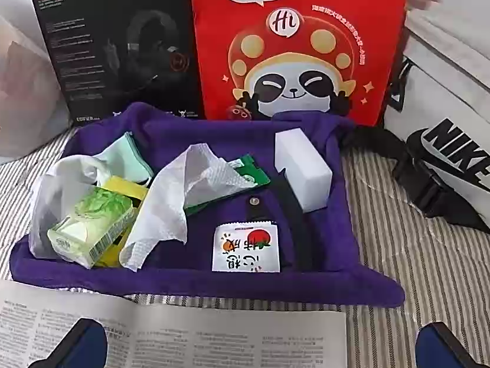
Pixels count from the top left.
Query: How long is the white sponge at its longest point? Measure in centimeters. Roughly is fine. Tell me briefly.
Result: Roughly 9 cm.
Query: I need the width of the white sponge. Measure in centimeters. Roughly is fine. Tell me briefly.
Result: About 4 cm, judging by the image.
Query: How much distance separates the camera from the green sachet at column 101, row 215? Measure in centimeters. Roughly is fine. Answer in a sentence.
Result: Its depth is about 31 cm.
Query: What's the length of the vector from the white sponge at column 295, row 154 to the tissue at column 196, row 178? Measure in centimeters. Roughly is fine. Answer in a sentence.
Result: That's roughly 10 cm.
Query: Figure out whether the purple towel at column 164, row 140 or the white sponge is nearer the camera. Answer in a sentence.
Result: The closer one is the white sponge.
